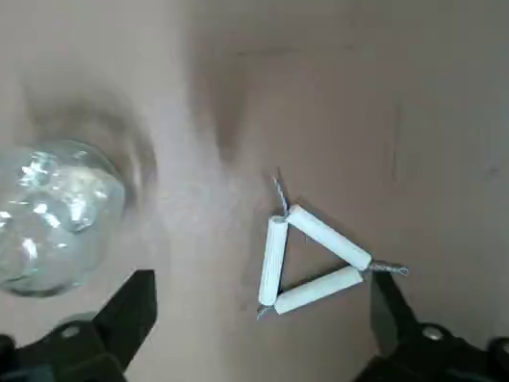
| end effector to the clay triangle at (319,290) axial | 2.6 in |
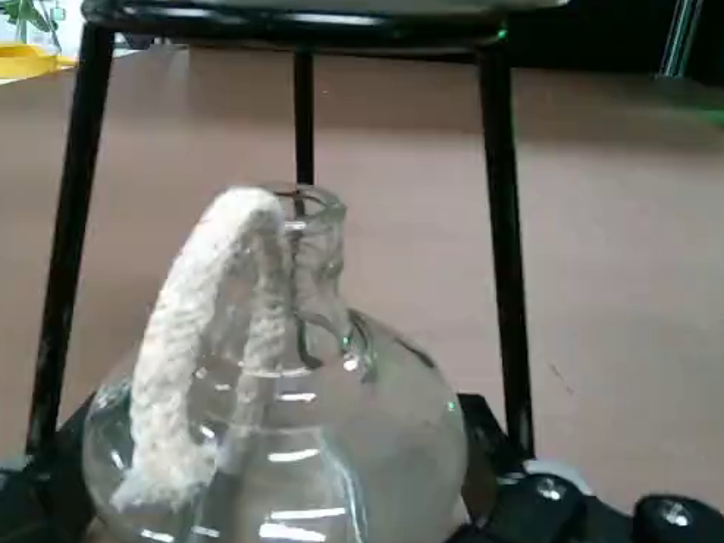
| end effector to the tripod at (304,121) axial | 2.2 in |
